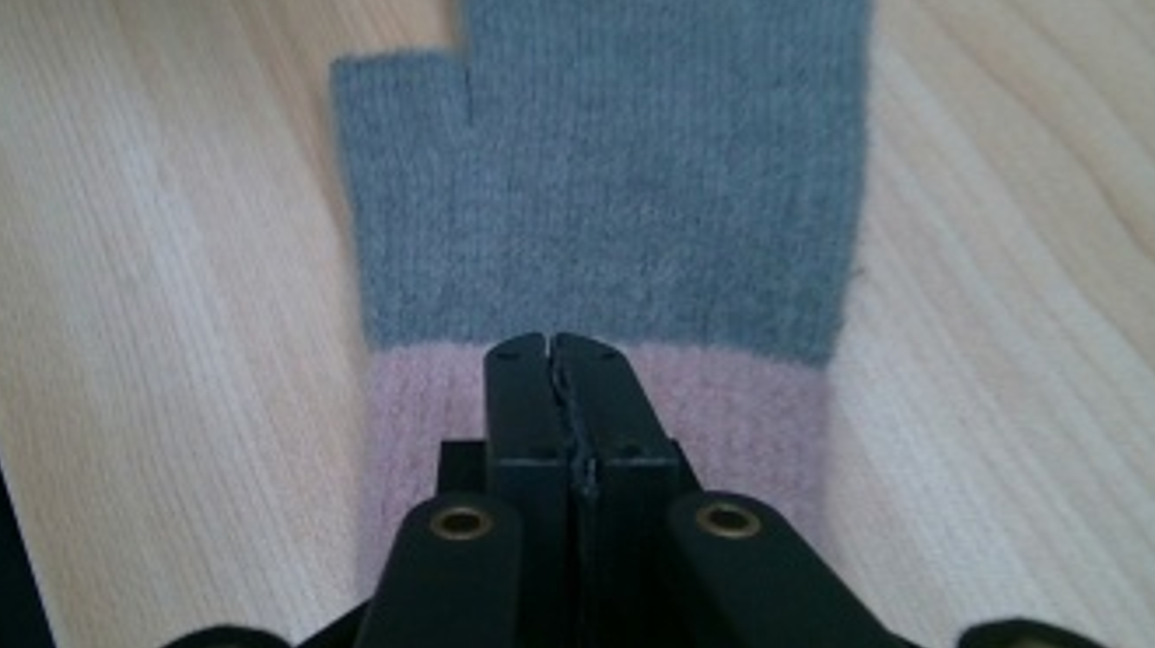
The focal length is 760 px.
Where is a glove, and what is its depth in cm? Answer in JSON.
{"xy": [621, 152], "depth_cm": 15.3}
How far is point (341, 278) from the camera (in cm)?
15.9
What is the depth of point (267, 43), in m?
0.173
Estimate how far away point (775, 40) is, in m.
0.159
